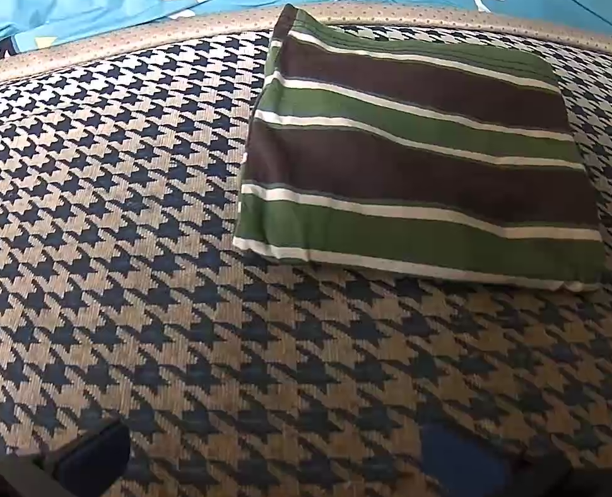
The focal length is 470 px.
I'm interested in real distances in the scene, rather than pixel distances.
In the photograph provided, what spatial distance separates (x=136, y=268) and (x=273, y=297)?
0.250ft

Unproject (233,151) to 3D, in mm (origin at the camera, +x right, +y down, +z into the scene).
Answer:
(-45, -62, 289)

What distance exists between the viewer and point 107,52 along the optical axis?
380 millimetres

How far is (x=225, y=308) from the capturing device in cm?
22.2

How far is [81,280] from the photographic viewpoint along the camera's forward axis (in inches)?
9.21

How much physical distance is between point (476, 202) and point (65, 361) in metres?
0.219

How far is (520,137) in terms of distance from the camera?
25.7 cm

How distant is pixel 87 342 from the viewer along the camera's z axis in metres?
0.208

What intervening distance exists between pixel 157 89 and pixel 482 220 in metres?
0.255

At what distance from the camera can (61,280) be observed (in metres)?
0.234

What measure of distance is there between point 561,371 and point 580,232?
2.84 inches

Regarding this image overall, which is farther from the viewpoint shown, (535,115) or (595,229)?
(535,115)

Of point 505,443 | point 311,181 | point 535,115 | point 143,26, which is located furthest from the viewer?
point 143,26

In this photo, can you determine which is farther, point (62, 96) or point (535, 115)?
point (62, 96)

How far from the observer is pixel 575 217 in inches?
8.61

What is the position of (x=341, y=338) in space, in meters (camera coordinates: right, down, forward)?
(0.016, 0.041, 0.210)

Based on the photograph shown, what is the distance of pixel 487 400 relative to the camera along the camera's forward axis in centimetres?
18.7

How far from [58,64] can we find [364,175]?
1.076ft

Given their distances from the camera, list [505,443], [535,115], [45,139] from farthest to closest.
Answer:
1. [45,139]
2. [535,115]
3. [505,443]

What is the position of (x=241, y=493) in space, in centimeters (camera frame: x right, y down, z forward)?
(-2.4, 9.4, 16.3)

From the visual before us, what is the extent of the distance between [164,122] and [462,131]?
0.196 metres

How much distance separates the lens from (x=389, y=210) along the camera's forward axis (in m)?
0.228
